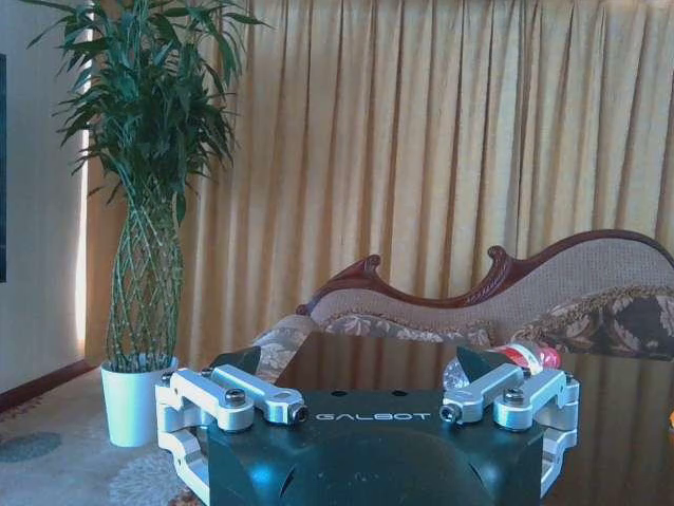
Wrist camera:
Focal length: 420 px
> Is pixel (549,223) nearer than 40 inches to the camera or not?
no
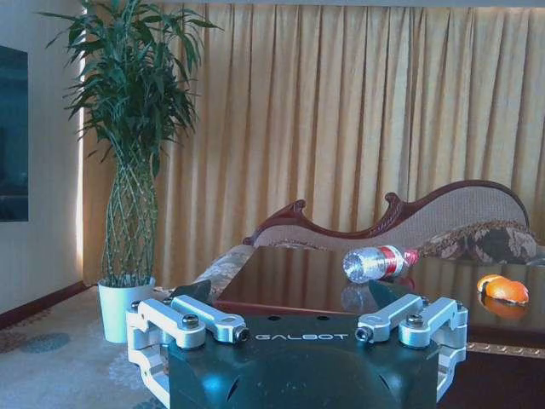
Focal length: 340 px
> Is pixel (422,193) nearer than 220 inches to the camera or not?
yes
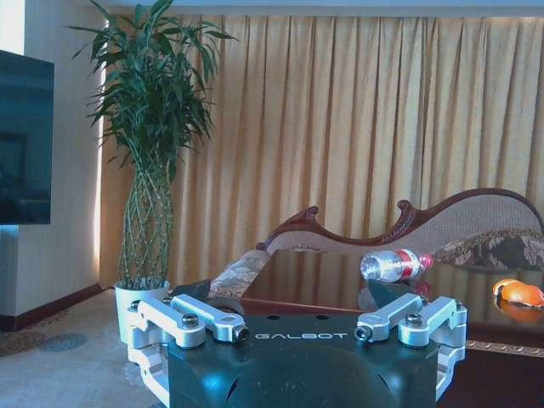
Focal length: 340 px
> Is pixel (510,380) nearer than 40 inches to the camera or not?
yes
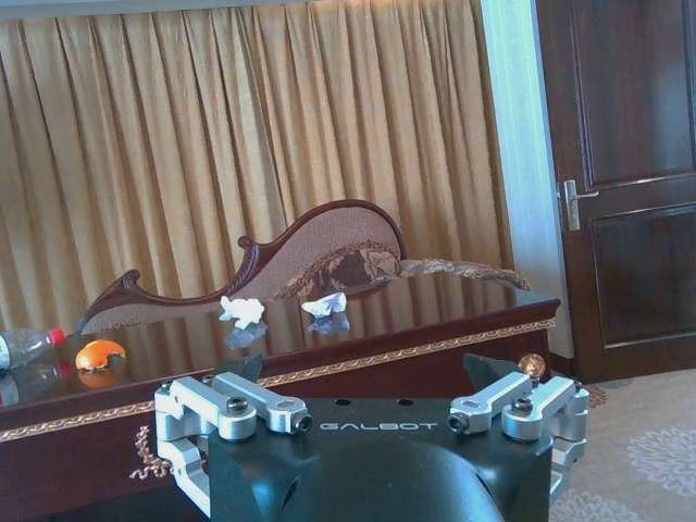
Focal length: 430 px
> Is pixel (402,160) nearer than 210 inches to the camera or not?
yes
